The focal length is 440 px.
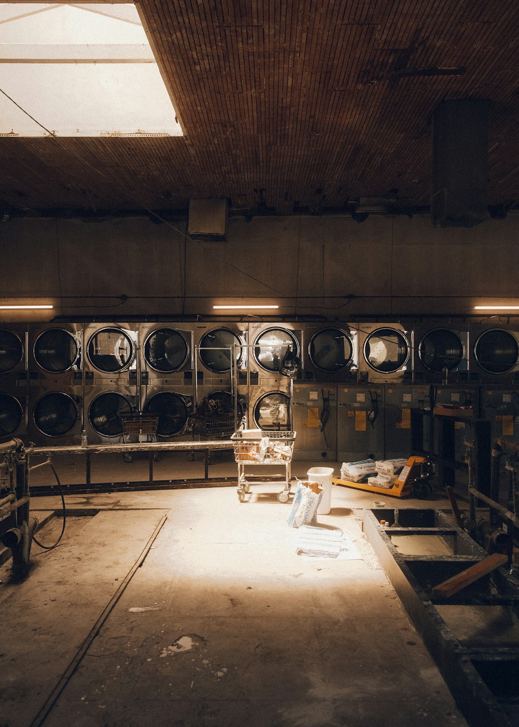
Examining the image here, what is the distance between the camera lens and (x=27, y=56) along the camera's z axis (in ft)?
13.5

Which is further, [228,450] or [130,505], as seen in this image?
[228,450]

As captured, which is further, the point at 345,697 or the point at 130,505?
the point at 130,505

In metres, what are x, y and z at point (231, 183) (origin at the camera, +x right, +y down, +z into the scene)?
(-0.43, -2.81, 6.93)

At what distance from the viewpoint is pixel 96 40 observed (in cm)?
409

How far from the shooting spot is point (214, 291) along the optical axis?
27.3 feet

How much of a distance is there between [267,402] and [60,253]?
4.79 meters

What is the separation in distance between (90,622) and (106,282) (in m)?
6.78

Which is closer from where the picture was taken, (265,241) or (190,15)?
(190,15)

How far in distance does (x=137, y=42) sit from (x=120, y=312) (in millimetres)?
4893

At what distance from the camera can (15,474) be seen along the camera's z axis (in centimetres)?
352

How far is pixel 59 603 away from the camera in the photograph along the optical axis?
2.83m

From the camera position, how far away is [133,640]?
242 centimetres

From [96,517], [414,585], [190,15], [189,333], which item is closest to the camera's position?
[414,585]

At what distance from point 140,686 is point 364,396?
210 inches

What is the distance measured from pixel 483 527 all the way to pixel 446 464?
1595 millimetres

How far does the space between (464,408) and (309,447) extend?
8.54 feet

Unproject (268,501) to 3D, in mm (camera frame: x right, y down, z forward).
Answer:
(95, 1527, 4926)

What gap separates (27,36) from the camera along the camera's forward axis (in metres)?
4.08

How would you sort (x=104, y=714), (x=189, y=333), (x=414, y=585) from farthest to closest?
(x=189, y=333), (x=414, y=585), (x=104, y=714)

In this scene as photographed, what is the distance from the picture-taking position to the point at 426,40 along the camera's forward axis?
3715mm

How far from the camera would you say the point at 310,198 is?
7.54m

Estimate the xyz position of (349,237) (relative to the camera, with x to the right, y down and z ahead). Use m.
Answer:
(1.69, -2.37, 8.32)
